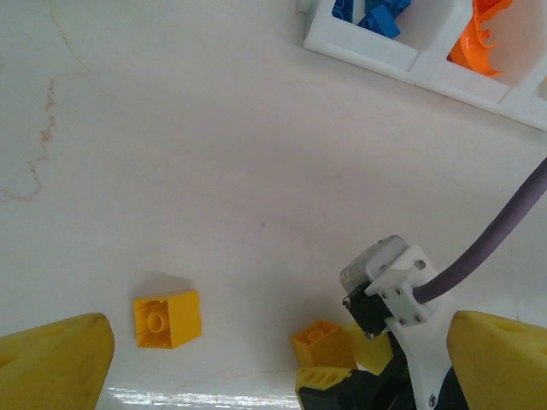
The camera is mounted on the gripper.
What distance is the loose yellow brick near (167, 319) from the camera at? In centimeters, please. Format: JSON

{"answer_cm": 21.6}

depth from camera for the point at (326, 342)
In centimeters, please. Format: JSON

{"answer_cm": 24.2}

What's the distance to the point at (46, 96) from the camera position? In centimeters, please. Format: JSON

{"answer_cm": 22.8}

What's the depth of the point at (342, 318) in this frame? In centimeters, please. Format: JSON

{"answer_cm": 28.7}

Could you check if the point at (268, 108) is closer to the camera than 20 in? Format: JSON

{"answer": true}

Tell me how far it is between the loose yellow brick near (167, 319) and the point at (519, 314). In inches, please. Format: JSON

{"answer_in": 14.7}

